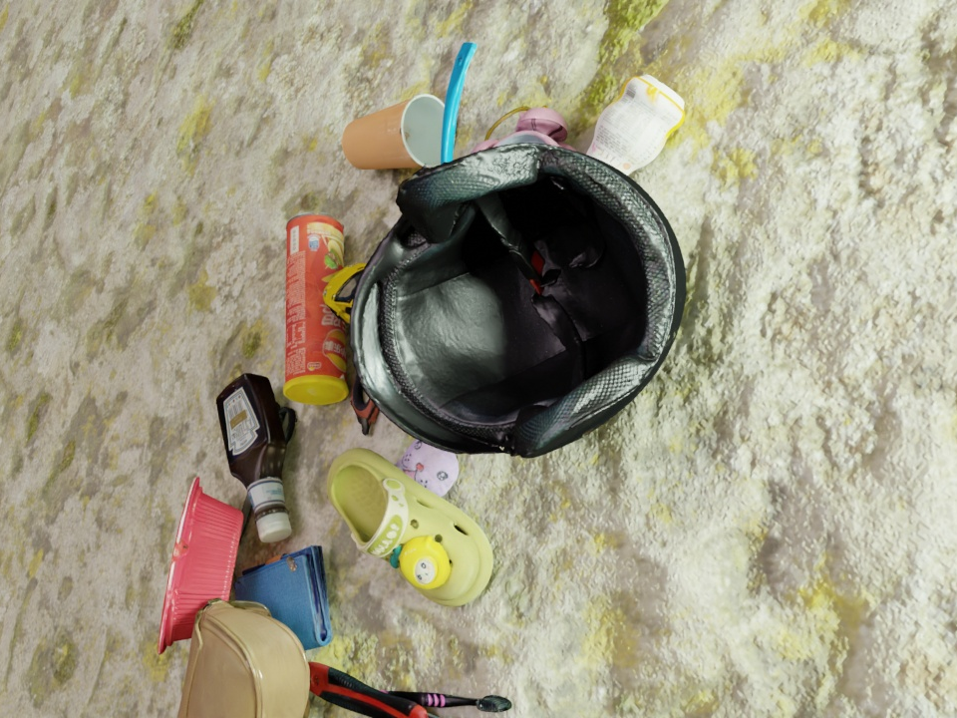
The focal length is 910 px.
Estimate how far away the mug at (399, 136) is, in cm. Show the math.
Edge pixels: (342, 133), (441, 133)
Actual size ≈ 11.2 cm
Apparent size = 441 - 342 = 99 px
Distance = focal length · actual size / apparent size = 910 · 11.2 / 99 = 102.9 cm
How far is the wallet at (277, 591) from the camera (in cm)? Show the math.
Edge pixels: (307, 546), (307, 650)
Actual size ≈ 11.1 cm
Apparent size = 650 - 546 = 104 px
Distance = focal length · actual size / apparent size = 910 · 11.1 / 104 = 97.1 cm
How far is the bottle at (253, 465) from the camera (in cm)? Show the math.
Edge pixels: (248, 373), (281, 541)
Actual size ≈ 19.5 cm
Apparent size = √((281 - 248)² + (541 - 373)²) = 171 px
Distance = focal length · actual size / apparent size = 910 · 19.5 / 171 = 103.8 cm
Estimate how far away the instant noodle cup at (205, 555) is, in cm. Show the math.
Edge pixels: (197, 477), (163, 652)
Actual size ≈ 19.7 cm
Apparent size = √((197 - 163)² + (652 - 477)²) = 178 px
Distance = focal length · actual size / apparent size = 910 · 19.7 / 178 = 100.7 cm
